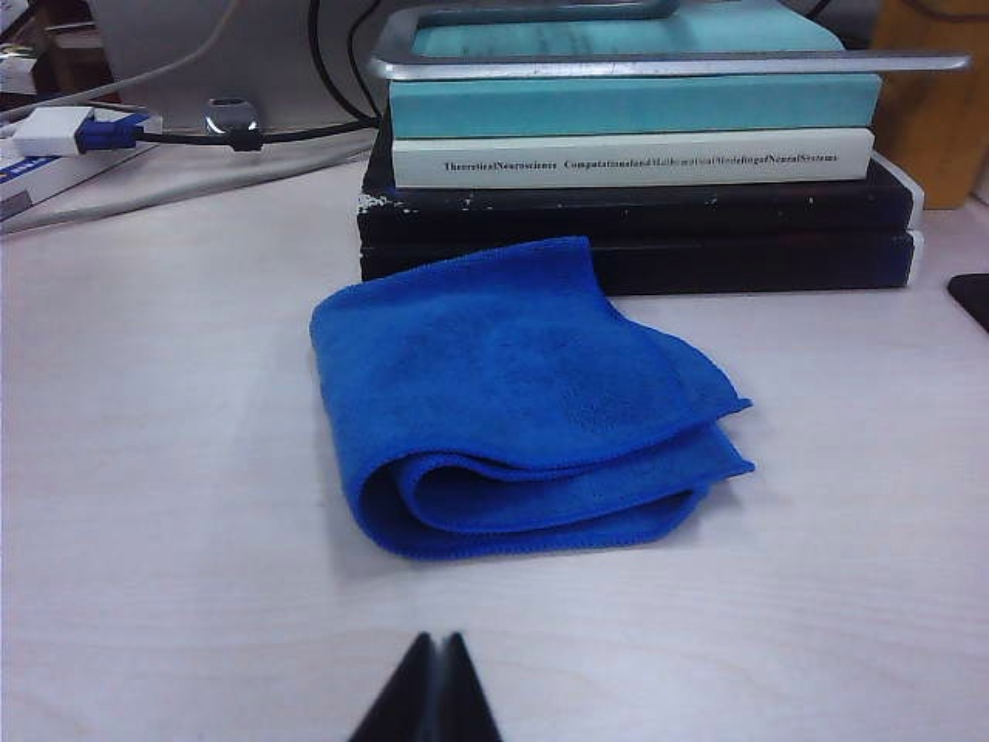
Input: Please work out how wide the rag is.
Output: About 16.3 cm.
